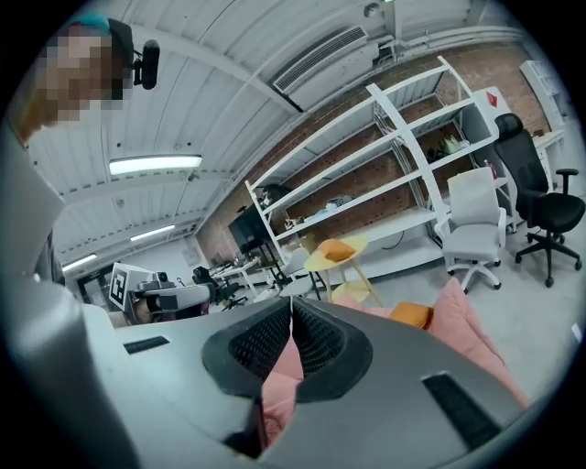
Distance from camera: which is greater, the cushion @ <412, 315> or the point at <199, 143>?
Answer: the point at <199, 143>
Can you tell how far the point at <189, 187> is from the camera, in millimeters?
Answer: approx. 2596 millimeters
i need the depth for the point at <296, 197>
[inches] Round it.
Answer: approx. 77 inches
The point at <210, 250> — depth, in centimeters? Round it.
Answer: approx. 459 centimeters
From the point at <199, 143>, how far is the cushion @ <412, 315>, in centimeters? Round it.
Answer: approx. 289 centimeters
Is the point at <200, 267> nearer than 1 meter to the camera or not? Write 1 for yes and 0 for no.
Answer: 0
